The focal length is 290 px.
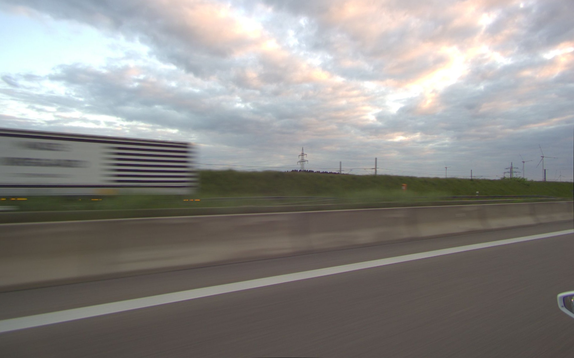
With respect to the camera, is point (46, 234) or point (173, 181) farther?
point (173, 181)

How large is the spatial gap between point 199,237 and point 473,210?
8.65 metres

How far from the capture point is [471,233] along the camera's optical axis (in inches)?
353

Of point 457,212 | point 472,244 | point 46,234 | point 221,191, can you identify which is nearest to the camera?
point 46,234

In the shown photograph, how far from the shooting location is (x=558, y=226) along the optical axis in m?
10.8

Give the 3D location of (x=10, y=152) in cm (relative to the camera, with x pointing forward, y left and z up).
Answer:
(1297, 1229, 120)

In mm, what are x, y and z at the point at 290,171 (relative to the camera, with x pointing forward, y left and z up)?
(35447, -137, 1179)

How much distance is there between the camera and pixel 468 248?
689 cm

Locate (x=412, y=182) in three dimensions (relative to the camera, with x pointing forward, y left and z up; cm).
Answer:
(4440, -1863, -18)

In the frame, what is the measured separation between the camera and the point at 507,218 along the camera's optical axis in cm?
1038

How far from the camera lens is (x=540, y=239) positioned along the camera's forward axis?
8.15m

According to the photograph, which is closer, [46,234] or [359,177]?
[46,234]

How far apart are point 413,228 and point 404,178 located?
3905 cm

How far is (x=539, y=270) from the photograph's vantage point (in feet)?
17.1

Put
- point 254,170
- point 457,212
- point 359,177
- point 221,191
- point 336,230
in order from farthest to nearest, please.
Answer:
point 359,177, point 254,170, point 221,191, point 457,212, point 336,230

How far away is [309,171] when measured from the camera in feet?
120

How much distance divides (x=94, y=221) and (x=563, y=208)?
17272mm

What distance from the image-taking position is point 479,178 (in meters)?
56.3

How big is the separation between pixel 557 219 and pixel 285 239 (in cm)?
1269

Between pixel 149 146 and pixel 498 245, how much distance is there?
614 inches

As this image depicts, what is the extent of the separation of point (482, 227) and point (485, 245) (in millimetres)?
2334

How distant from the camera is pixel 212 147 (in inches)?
686

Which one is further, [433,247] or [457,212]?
[457,212]
